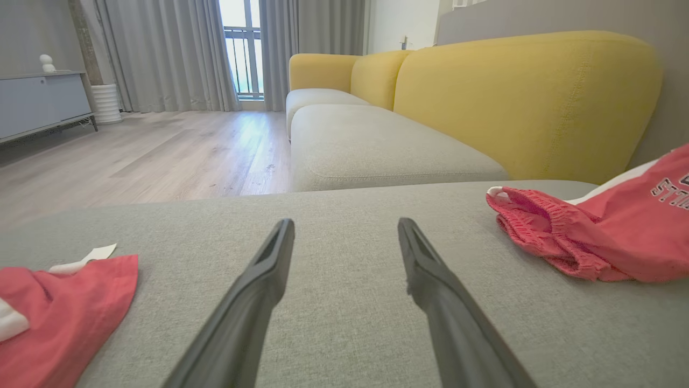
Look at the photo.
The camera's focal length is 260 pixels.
distance camera the surface at (x=533, y=131)
A) 67.2 cm
B) 19.5 cm
C) 36.2 cm
D) 10.5 cm
A) 67.2 cm
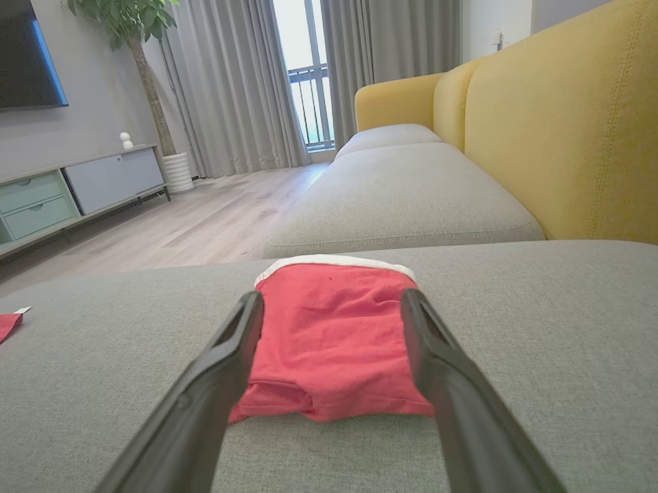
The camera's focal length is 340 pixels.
distance camera the surface at (x=323, y=158)
A) 387.5 cm
B) 87.5 cm
C) 143.7 cm
D) 236.0 cm
A) 387.5 cm
